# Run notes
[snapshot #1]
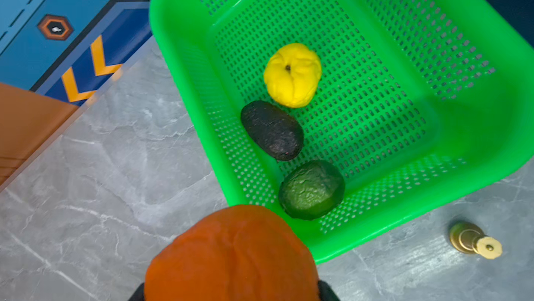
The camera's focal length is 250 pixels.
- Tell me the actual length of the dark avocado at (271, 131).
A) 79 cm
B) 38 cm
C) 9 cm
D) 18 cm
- C
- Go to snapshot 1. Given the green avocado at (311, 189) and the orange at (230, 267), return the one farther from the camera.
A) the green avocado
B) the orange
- A
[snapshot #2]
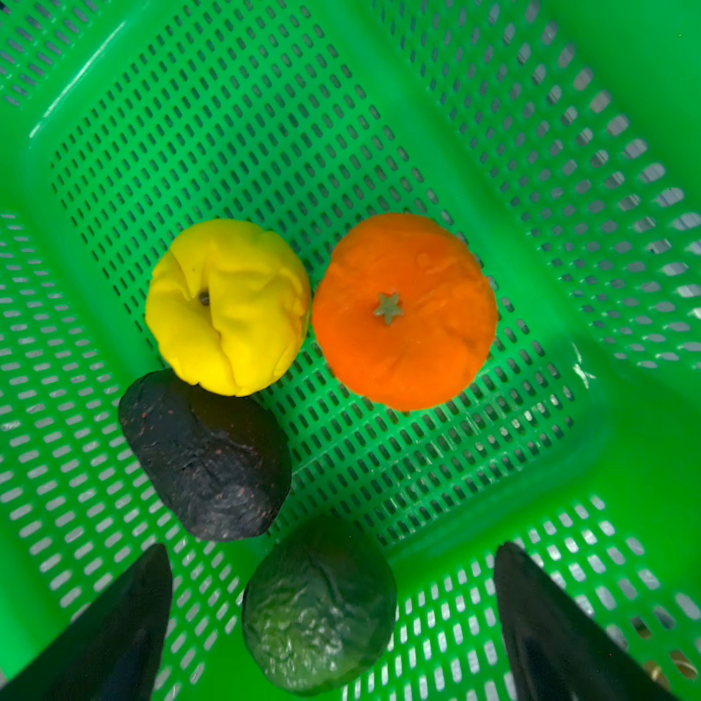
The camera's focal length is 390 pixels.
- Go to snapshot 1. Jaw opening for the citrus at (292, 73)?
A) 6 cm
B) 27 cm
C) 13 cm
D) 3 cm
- A
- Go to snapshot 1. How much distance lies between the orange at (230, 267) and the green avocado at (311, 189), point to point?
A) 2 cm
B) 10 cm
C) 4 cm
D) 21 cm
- D
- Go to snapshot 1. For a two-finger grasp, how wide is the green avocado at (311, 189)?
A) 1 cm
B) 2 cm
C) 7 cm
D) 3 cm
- C
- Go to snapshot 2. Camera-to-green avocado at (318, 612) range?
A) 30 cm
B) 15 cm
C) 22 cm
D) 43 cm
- B
